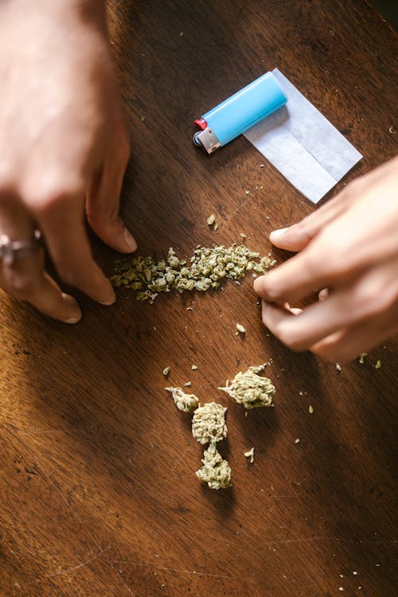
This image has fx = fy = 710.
Operator: How far is pixel (153, 513) from me, looking through this camera?
A. 259 mm B. 413 mm
Robot: B
Operator: How far is the white rolling paper at (303, 145) from me, looking through this camera?
A. 1597 mm B. 414 mm C. 1019 mm D. 650 mm
Robot: B
Operator: How far is the blue lighter at (239, 112) from me, looking through this camera?
A. 404 mm B. 673 mm C. 1122 mm
Robot: A
Operator: How far is pixel (200, 330) from me, looking through this camera?
A. 413 mm B. 767 mm C. 1423 mm
Robot: A
Operator: How far is the pile of ground herb at (189, 271) from me, looking through this camera?
A. 411 mm B. 851 mm
Robot: A
Operator: How far is pixel (204, 406) from me, looking through this camera?
A. 168 mm B. 108 mm C. 413 mm D. 264 mm
Robot: C
Operator: Range to pixel (64, 368)?
A. 409 mm B. 215 mm C. 779 mm D. 1483 mm
Robot: A
Operator: How far off is the blue lighter at (239, 112) from the pile of ground herb at (189, 271)?
A. 21 mm B. 95 mm C. 45 mm D. 10 mm
Robot: B
